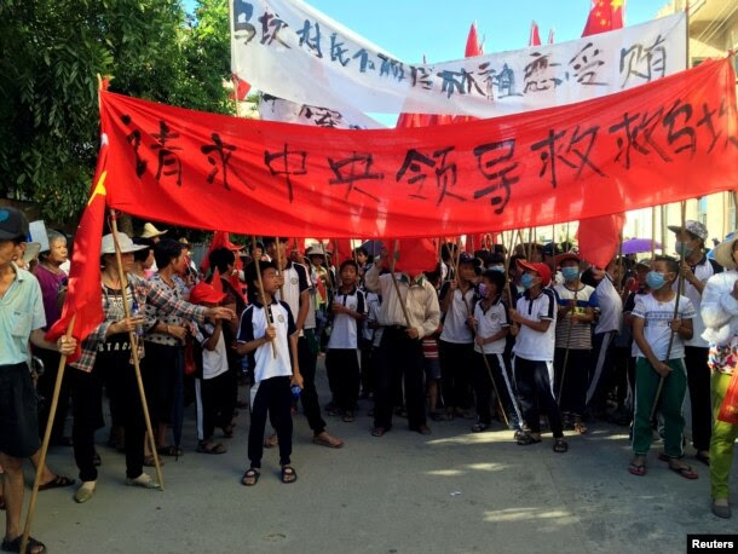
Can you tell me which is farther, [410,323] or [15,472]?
[410,323]

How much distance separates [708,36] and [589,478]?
19026 millimetres

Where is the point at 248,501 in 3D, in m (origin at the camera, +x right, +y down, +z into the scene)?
(-0.83, 1.54, 4.34)

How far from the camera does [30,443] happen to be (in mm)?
3604

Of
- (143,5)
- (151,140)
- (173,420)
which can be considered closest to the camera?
(151,140)

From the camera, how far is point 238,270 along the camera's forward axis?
7328 millimetres

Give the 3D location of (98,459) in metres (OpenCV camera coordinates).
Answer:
(-2.18, 1.47, 5.10)

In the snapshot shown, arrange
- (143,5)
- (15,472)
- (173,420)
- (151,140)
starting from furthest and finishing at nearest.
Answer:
(143,5) > (173,420) > (151,140) > (15,472)

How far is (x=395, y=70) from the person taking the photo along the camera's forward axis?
5164 mm

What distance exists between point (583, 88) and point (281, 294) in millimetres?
3025

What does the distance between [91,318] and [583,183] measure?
3.37 metres

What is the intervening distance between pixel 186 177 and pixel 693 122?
11.4ft

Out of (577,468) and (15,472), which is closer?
(15,472)

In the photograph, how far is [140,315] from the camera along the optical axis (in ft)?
14.8

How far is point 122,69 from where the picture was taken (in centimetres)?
847

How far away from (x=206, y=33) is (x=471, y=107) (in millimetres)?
10415

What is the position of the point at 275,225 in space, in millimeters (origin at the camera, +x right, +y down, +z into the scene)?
(-664, -364, 4473)

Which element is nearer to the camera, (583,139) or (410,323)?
(583,139)

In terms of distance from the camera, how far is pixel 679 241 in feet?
16.1

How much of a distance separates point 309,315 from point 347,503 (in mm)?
2307

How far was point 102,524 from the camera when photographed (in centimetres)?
397

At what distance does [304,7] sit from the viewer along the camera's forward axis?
4887mm

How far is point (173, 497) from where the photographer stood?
4.41 meters
